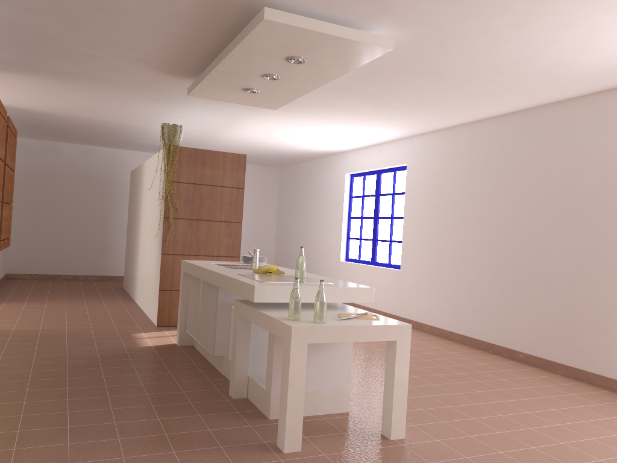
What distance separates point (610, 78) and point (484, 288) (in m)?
2.42

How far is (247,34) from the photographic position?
134 inches

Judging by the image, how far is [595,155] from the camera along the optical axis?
15.2 feet

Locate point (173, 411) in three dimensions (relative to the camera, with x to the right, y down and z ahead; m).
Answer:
(-0.81, 1.09, 3.23)

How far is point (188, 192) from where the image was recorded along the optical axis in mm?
5969

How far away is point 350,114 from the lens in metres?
6.03

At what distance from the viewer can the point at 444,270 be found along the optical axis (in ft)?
20.8

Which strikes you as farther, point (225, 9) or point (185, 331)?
point (185, 331)

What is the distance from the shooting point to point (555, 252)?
4.93 meters

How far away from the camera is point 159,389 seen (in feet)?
12.0

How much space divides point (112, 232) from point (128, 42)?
6594 millimetres

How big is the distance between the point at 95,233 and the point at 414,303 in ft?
20.5

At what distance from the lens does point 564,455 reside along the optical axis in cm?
292

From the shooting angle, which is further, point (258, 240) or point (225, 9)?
point (258, 240)

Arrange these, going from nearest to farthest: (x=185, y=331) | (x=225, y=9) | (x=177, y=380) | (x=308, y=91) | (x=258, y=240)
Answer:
(x=225, y=9), (x=177, y=380), (x=308, y=91), (x=185, y=331), (x=258, y=240)

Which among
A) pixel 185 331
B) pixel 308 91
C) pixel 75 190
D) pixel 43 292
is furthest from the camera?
pixel 75 190

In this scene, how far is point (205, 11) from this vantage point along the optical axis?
3411mm

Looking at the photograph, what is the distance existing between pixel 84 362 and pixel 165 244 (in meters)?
1.89

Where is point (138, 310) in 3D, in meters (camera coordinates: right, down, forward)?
(-2.20, 1.02, 6.91)

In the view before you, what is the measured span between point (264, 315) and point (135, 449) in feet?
3.13

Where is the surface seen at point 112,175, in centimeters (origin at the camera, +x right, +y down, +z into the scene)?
(-368, -105, 1007)

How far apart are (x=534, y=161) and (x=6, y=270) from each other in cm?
865

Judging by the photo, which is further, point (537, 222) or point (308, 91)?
point (537, 222)
